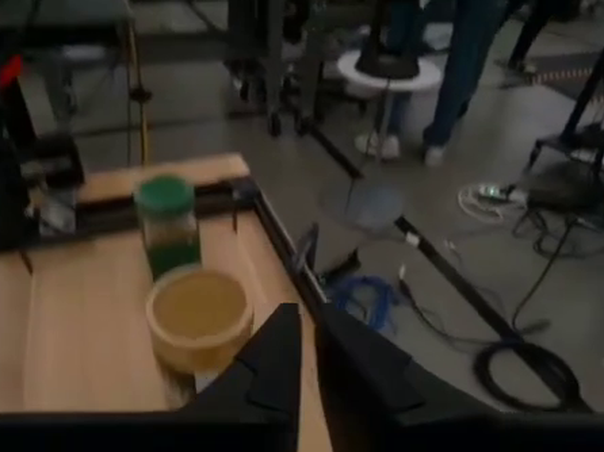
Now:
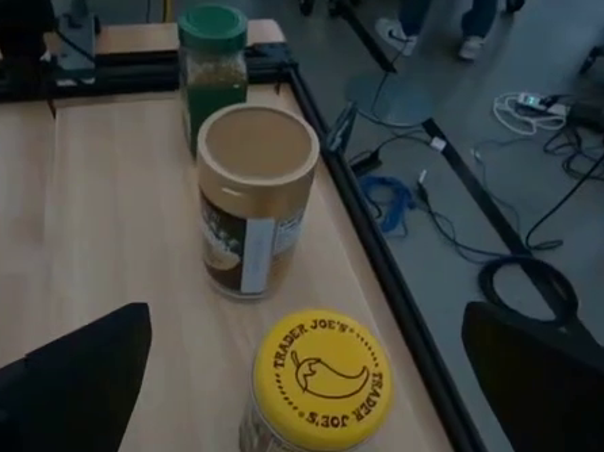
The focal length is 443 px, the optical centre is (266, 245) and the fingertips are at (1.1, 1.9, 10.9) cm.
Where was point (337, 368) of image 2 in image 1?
out of view
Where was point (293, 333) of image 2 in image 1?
out of view
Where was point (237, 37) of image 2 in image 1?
[186, 203]
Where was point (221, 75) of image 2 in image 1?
[174, 237]
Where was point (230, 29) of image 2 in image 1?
[179, 198]
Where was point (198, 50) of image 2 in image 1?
[152, 217]
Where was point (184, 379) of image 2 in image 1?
out of view
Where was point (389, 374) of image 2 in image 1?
out of view
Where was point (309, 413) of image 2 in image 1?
out of view
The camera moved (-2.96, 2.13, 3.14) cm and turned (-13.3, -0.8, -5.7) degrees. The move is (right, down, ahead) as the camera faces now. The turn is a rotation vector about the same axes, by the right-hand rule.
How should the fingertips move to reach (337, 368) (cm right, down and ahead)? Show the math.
Same point in image 1: out of view, so can't triangulate
Depth ≈ 15.1 cm
Right of the camera = (x - centre x) × depth / focal length = (337 - 266) × 15.1 / 443 = 2.4 cm
Down from the camera = (y - centre y) × depth / focal length = (368 - 245) × 15.1 / 443 = 4.2 cm
Offset = (right, down, depth) - fingertips = (2.4, 4.2, 15.1) - (1.1, 1.9, 10.9) = (1.3, 2.3, 4.2) cm
Would the fingertips close on that exact spot? no
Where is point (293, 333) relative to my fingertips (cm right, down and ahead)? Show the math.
Same point in image 1: out of view, so can't triangulate
Depth ≈ 16.0 cm
Right of the camera = (x - centre x) × depth / focal length = (293 - 266) × 16.0 / 443 = 1.0 cm
Down from the camera = (y - centre y) × depth / focal length = (333 - 245) × 16.0 / 443 = 3.2 cm
Offset = (right, down, depth) - fingertips = (1.0, 3.2, 16.0) - (1.1, 1.9, 10.9) = (-0.1, 1.3, 5.1) cm
Would the fingertips close on that exact spot? no
